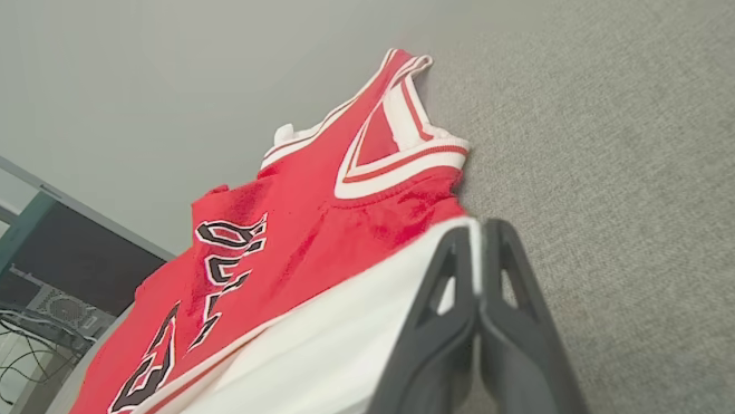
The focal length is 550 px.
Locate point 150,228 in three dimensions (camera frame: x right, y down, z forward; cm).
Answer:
(-36.2, 3.5, 101.3)

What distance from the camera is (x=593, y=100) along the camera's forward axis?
192mm

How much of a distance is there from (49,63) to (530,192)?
0.81 m

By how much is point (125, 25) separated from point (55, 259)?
102.4 centimetres

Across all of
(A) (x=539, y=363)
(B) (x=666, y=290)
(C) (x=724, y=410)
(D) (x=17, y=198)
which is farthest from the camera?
(D) (x=17, y=198)

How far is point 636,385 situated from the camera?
12.5 cm

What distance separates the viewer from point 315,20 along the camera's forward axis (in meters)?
0.73

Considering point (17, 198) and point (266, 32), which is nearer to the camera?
point (266, 32)

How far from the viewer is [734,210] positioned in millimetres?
127

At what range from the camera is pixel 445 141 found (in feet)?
0.81

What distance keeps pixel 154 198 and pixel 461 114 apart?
31.40 inches

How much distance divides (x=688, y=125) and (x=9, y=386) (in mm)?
2513

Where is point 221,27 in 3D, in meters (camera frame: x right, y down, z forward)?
(-0.187, -0.234, 0.754)

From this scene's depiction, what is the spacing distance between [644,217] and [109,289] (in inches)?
68.04

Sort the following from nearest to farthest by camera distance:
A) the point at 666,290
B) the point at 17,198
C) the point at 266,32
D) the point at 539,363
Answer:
the point at 539,363 < the point at 666,290 < the point at 266,32 < the point at 17,198

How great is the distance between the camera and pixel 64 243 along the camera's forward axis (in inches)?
64.84

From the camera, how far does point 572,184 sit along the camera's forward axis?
17.6cm

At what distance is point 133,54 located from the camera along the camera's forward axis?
0.80 m

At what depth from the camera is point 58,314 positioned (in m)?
1.51

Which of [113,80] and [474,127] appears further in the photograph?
[113,80]

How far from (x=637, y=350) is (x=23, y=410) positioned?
247.9 cm

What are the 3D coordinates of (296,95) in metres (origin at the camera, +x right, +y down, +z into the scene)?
(-0.099, -0.159, 0.809)
